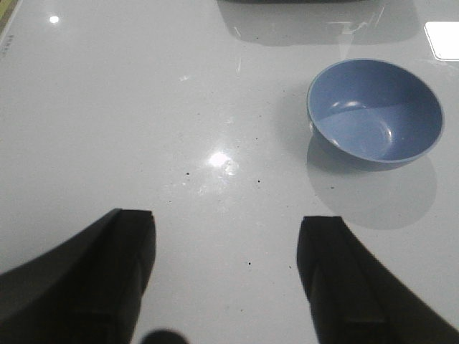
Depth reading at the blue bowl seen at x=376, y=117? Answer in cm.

41.4 cm.

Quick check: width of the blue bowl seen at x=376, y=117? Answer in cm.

13.5 cm.

